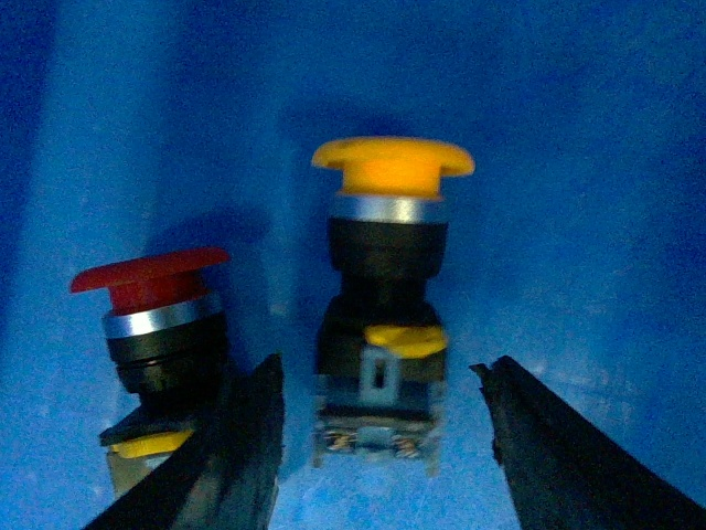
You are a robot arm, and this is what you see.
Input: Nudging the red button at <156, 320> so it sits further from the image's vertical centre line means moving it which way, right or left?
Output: left
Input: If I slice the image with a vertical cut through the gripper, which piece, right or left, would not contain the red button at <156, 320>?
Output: right
